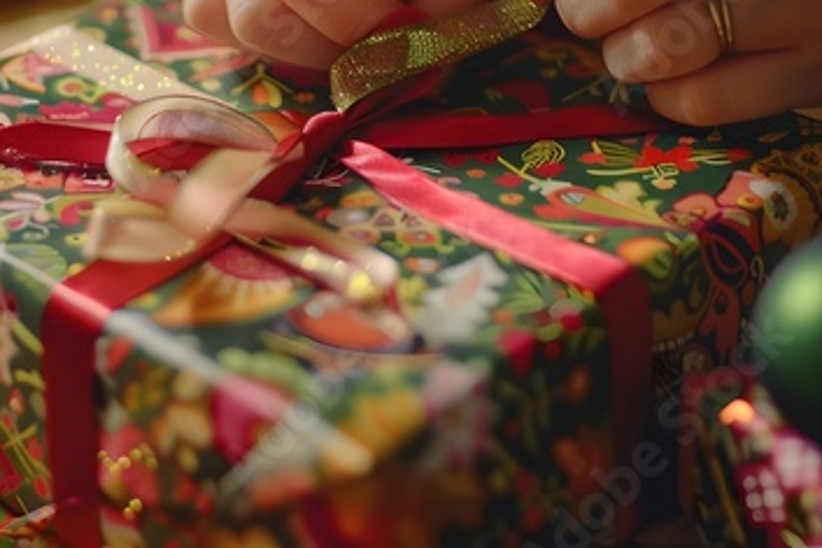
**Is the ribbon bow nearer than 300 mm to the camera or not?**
No.

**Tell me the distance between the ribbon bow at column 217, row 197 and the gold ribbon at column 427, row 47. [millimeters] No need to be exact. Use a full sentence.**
The ribbon bow at column 217, row 197 and the gold ribbon at column 427, row 47 are 80 mm apart.

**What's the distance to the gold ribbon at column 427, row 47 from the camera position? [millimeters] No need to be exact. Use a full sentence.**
From the lens, the gold ribbon at column 427, row 47 is about 579 mm away.

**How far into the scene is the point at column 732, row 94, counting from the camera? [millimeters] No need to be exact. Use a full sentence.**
The distance between the lens and the point at column 732, row 94 is 567 mm.

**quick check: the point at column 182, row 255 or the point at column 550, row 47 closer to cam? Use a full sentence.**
Checking the point at column 182, row 255 against the point at column 550, row 47, the one with less depth is the point at column 182, row 255.

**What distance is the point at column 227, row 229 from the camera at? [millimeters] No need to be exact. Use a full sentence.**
In this image, the depth of the point at column 227, row 229 is roughly 527 mm.

